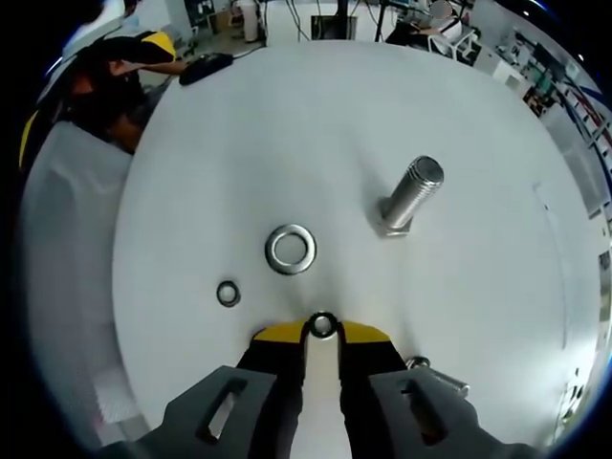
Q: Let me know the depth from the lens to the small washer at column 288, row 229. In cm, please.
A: 14.3 cm
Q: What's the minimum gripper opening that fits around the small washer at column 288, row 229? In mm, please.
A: 35 mm
